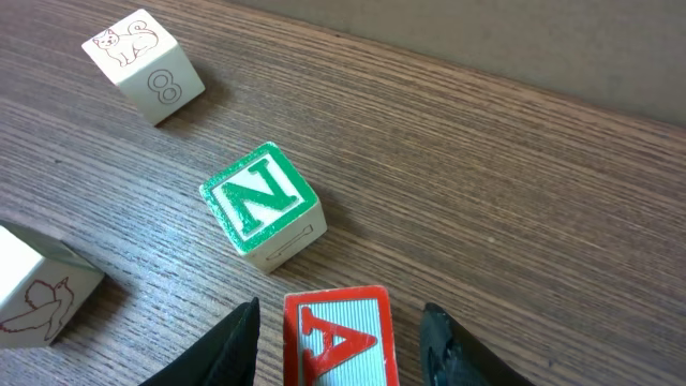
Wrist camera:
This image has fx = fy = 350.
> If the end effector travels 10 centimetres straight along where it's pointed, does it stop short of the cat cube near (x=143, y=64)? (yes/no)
no
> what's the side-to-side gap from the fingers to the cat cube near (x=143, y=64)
left by 7.9 centimetres
